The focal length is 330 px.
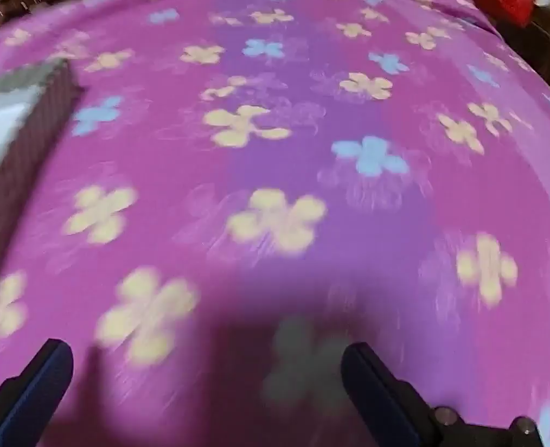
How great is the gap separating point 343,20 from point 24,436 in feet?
1.30

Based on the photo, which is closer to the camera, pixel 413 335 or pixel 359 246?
pixel 413 335

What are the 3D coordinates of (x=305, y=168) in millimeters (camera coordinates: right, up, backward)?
(16, 28, -169)

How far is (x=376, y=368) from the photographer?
8.9 cm

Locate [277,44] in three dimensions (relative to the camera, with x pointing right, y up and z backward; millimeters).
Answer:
(9, 152, -255)

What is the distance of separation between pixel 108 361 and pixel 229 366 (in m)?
0.05

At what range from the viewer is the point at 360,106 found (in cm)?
20.6

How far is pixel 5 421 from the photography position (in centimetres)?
4.6

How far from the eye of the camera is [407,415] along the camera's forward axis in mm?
68

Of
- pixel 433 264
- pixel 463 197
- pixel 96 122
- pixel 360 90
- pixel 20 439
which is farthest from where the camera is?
pixel 360 90

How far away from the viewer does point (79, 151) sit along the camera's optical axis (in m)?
0.17

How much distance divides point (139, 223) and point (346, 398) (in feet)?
0.38

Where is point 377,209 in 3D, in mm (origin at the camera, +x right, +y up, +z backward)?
(50, 7, -156)

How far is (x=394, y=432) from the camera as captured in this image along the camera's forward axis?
7.0cm

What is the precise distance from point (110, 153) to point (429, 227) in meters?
0.18

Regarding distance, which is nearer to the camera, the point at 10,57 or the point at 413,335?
the point at 413,335

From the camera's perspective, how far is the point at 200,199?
15.3 centimetres

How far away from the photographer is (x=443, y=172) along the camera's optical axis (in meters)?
0.18

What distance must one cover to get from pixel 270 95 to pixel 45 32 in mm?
332

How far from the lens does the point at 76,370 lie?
10.3 centimetres

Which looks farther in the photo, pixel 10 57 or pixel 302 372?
pixel 10 57

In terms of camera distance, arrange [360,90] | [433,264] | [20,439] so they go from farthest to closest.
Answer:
[360,90]
[433,264]
[20,439]

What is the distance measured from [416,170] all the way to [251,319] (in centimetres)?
12.4
